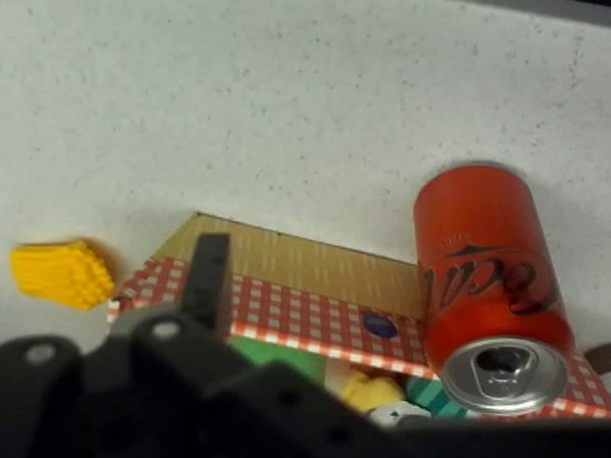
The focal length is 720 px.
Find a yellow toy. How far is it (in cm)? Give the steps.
Position in the image: (57, 269)
Opposite edges: (16, 280), (108, 273)
Size in pixels = √((108 − 16)² + (280 − 273)²) = 92 px
True size ≈ 6.0 cm
Distance = focal length × true size / size in pixels = 720 × 6.0 / 92 = 47.0 cm
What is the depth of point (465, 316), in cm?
31.3
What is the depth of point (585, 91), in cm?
36.2
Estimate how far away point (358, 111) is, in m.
0.382
